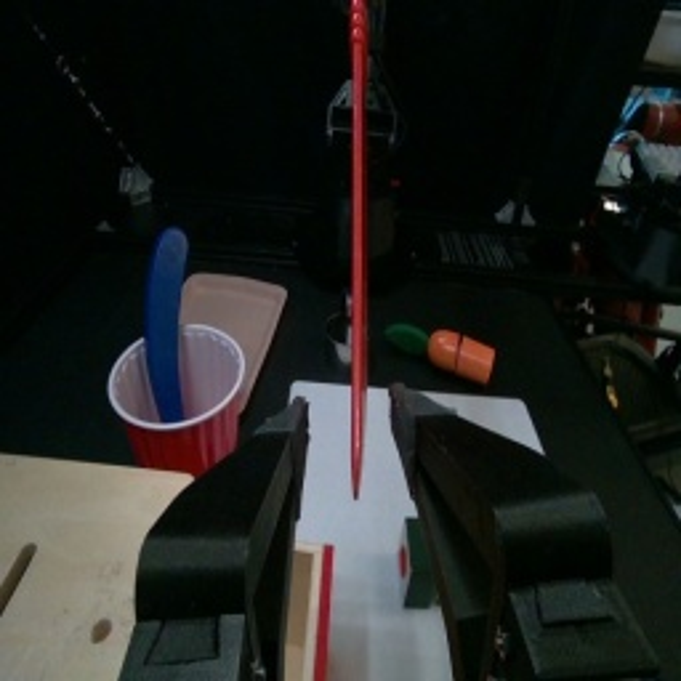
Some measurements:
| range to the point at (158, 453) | 28 cm |
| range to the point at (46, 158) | 54 cm |
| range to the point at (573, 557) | 7 cm |
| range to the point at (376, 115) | 57 cm |
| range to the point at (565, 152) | 74 cm |
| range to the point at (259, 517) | 8 cm |
